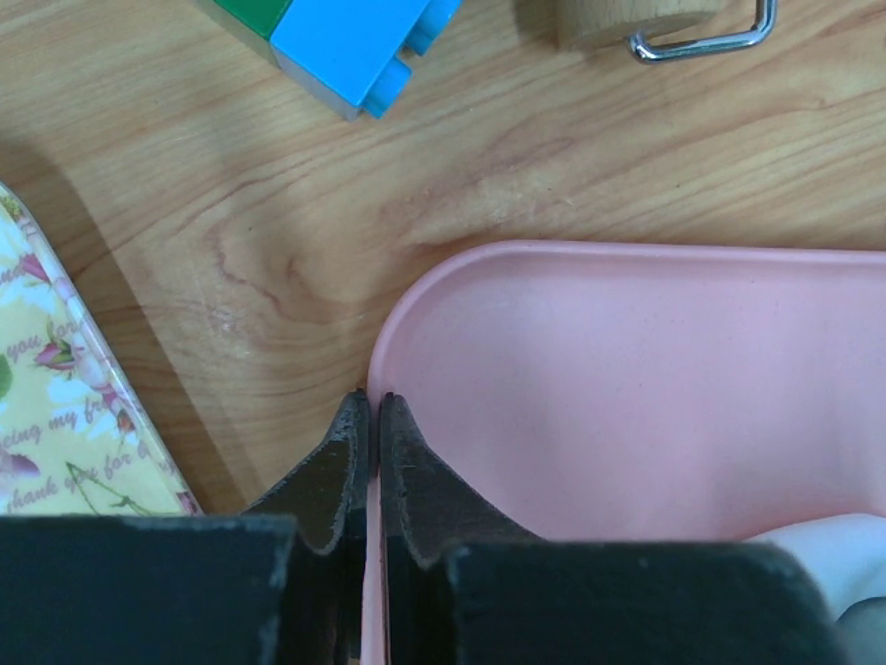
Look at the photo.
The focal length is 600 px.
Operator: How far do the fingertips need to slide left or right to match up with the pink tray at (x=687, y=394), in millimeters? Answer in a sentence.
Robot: The side offset from the fingertips to the pink tray at (x=687, y=394) works out to 82 mm right.
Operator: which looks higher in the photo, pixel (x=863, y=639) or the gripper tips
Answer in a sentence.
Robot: The gripper tips are higher in the photo.
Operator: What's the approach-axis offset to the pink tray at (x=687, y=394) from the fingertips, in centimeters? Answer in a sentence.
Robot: Along the gripper's pointing direction, the pink tray at (x=687, y=394) lies ahead of the fingertips by 0.7 cm.
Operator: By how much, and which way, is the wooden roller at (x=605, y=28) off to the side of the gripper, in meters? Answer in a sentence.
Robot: With respect to the gripper tips, the lateral displacement of the wooden roller at (x=605, y=28) is 0.044 m right.
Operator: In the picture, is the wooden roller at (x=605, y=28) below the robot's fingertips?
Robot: No.
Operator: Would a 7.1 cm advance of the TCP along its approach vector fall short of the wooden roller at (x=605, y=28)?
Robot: No.
